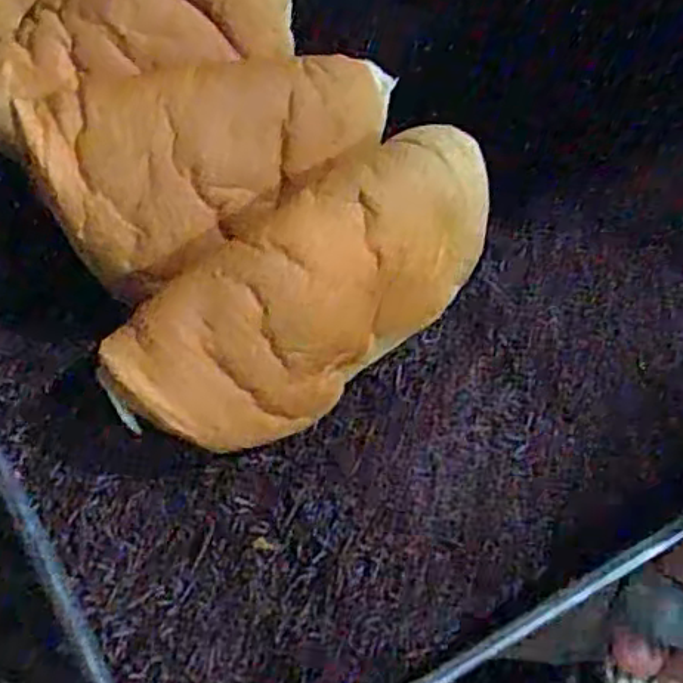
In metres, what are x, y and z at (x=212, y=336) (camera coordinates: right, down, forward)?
(-0.042, -0.002, 0.272)

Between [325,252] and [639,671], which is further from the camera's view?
[639,671]

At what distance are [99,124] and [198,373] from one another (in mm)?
92

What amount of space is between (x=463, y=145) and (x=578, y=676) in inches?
15.08

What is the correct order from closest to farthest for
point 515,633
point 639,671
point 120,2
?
1. point 515,633
2. point 120,2
3. point 639,671

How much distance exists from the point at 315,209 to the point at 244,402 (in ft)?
0.23

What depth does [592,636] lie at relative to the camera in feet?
1.75

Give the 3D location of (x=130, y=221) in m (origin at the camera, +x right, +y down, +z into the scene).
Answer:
(-0.073, -0.042, 0.284)

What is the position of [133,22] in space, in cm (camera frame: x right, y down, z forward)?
(-7.7, -11.9, 30.2)

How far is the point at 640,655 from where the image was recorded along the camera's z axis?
52.7cm

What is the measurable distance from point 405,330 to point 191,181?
3.86 inches

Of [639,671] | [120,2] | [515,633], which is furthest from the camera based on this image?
[639,671]

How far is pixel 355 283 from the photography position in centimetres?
28.2

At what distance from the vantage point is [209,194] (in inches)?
11.44

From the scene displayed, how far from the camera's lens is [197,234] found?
291 mm

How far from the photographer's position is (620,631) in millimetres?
530

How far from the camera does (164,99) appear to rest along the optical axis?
0.937ft

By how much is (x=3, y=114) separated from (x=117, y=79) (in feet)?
0.17

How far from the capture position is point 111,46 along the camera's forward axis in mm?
302

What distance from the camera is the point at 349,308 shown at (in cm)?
28.5

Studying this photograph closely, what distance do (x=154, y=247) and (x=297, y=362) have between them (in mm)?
65

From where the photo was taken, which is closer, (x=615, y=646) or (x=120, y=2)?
(x=120, y=2)
